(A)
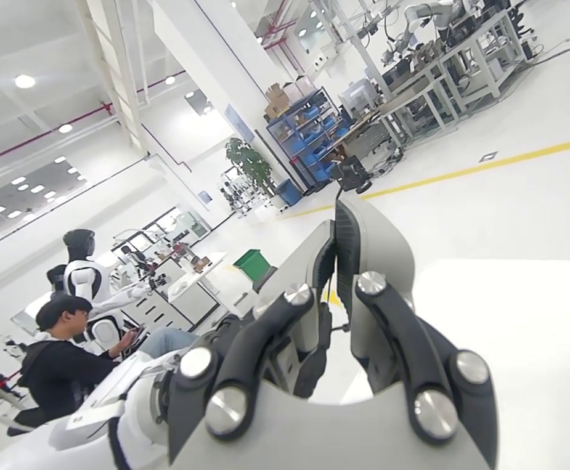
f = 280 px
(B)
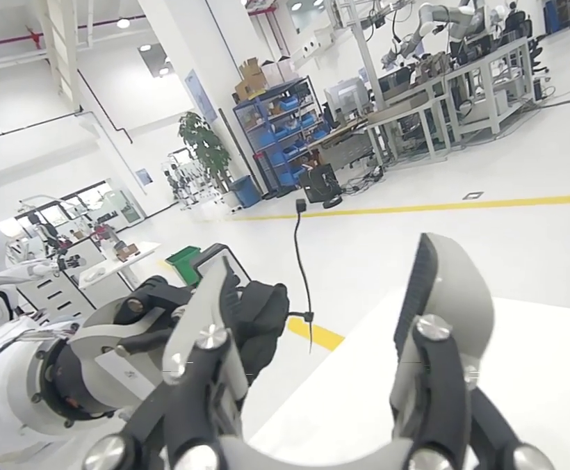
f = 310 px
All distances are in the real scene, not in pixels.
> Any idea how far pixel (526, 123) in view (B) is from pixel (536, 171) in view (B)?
It comes to 133 cm.
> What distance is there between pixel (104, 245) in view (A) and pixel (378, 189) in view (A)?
Around 565 cm.
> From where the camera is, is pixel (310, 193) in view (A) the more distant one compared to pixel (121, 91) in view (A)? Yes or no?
no
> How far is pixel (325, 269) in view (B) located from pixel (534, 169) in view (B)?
Around 173 cm, point to point.
